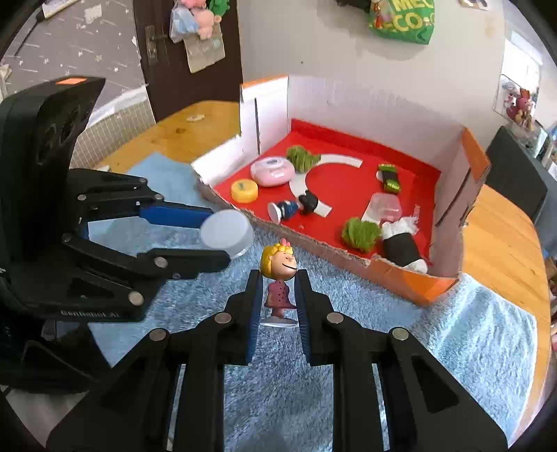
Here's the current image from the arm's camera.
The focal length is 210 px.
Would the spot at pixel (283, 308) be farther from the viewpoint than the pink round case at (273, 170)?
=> no
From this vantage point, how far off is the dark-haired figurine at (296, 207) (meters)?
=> 0.235 meters
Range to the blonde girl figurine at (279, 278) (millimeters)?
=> 117 millimeters
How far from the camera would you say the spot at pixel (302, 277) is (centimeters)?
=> 10.7 centimeters
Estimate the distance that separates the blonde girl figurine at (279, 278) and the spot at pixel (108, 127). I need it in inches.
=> 50.5 inches
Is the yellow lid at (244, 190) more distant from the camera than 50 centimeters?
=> no
